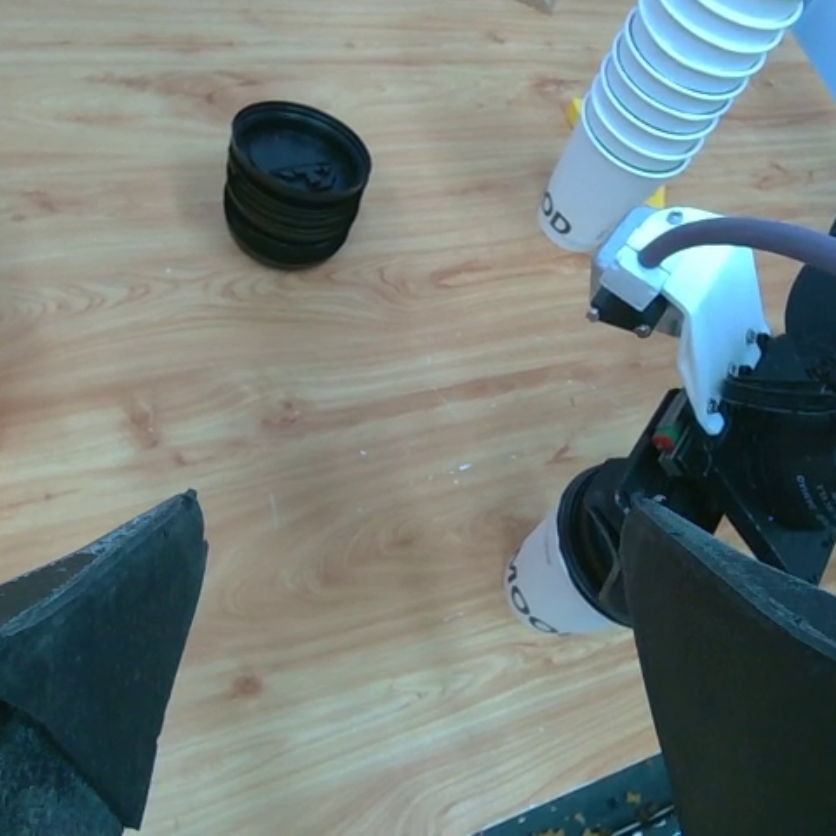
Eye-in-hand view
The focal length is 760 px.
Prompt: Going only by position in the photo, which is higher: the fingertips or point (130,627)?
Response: The fingertips

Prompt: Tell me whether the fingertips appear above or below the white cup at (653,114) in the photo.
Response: Below

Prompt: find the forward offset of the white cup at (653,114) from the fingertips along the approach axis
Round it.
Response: 39 cm

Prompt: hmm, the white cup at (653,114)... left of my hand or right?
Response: Right

